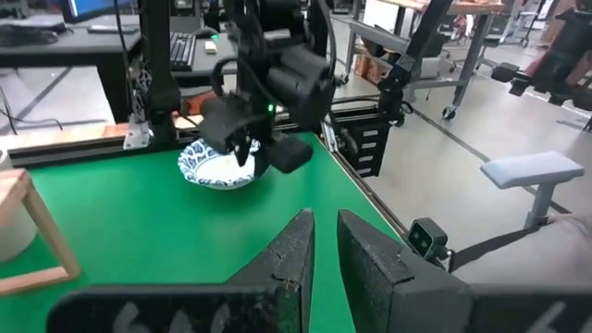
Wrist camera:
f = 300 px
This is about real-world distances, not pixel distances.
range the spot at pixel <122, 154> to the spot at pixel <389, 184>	177.8 cm
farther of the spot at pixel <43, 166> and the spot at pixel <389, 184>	The spot at pixel <389, 184>
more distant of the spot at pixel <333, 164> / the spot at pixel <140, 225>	The spot at pixel <333, 164>
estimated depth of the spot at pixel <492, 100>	352.6 cm
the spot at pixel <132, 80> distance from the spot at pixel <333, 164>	44.4 cm
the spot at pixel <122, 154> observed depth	64.7 cm
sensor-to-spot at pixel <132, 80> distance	59.0 cm
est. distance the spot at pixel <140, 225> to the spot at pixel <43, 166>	30.1 cm
